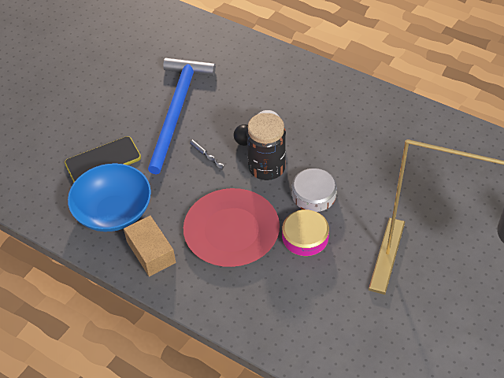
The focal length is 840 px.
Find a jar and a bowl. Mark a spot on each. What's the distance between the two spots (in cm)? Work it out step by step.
Jar: at (266, 146), depth ≈ 154.6 cm
Bowl: at (109, 197), depth ≈ 161.0 cm
Gap in the image plane ≈ 31.5 cm
Depth gap = 161.0 - 154.6 = 6.4 cm
Straight-line distance = √(gap in the image plane² + depth gap²) = √(31.5² + 6.4²) = 32.1 cm
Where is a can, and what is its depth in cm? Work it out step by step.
Location: (314, 190)
Edges: (292, 190), (336, 190)
Apparent size = 336 - 292 = 44 px
Physical size ≈ 8.3 cm
Depth = focal length × physical size / apparent size = 840 × 8.3 / 44 = 158.5 cm
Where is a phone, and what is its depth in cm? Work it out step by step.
Location: (103, 156)
Edges: (69, 172), (136, 147)
Apparent size = √((136 - 69)² + (172 - 147)²) = 72 px
Physical size ≈ 14.0 cm
Depth = focal length × physical size / apparent size = 840 × 14.0 / 72 = 163.3 cm
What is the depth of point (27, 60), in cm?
186.3
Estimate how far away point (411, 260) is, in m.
1.506
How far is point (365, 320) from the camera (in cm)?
143.2
